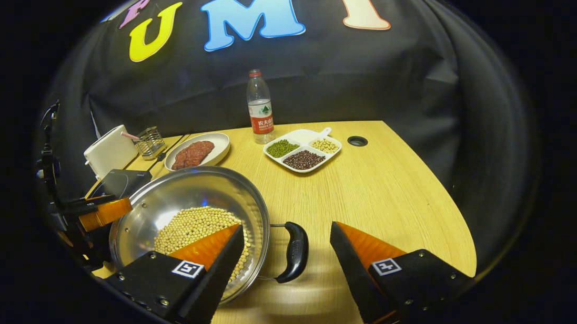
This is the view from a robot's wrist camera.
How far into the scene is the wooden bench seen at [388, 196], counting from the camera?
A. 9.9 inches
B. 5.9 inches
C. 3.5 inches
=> A.
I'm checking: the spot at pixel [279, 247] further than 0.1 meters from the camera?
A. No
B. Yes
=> B.
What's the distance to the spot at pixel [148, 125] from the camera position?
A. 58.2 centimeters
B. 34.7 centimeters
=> A.
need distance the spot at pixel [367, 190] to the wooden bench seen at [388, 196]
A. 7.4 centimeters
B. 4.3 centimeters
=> B.
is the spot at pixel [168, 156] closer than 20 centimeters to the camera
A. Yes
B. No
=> B.
